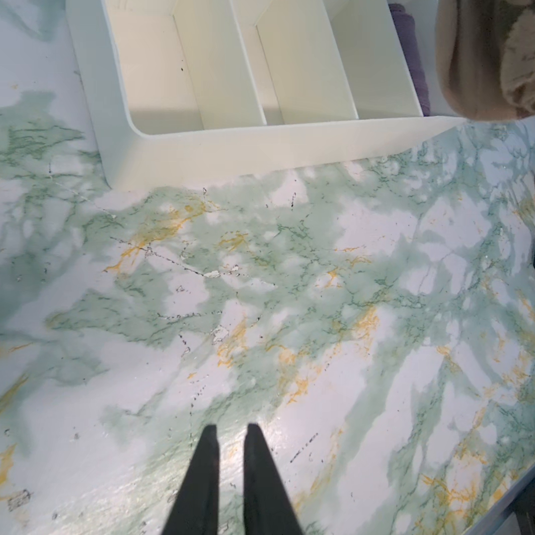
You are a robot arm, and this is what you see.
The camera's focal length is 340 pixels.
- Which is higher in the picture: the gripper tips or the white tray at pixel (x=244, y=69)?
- The white tray at pixel (x=244, y=69)
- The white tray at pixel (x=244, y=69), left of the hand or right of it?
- Right
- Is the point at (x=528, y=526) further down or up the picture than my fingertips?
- Down
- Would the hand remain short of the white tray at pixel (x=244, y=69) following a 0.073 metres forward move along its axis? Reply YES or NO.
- YES
